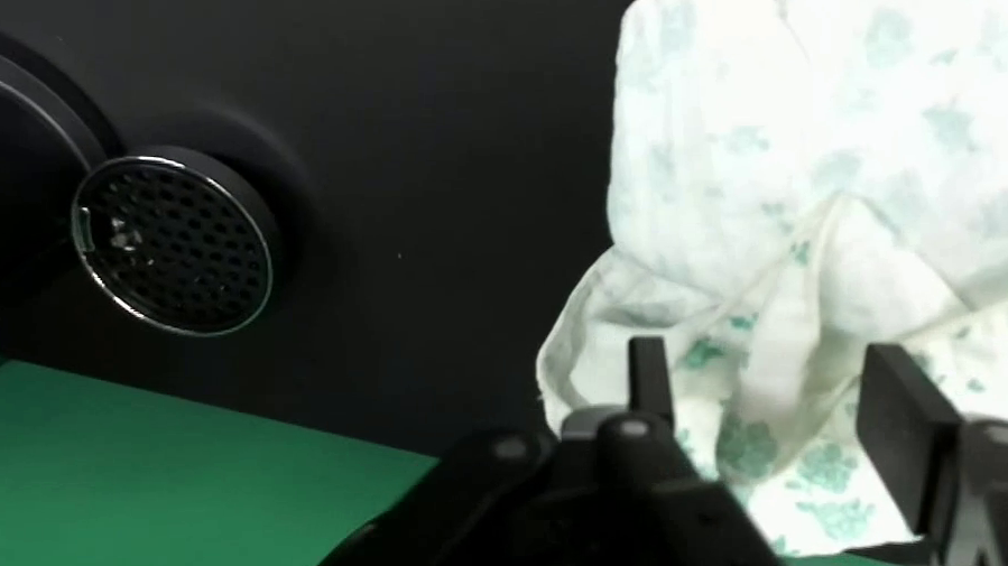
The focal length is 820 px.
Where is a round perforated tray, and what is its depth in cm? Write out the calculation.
Position in the image: (176, 242)
Edges: (72, 205), (274, 272)
Size in the image = √((274 − 72)² + (272 − 205)²) = 213 px
Actual size ≈ 8.9 cm
Distance from the camera = focal length × actual size / size in the image = 820 × 8.9 / 213 = 34.3 cm
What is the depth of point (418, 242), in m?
0.392
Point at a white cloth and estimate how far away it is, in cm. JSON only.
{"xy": [940, 151], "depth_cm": 17.7}
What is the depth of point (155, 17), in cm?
34.6
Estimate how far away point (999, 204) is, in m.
0.173
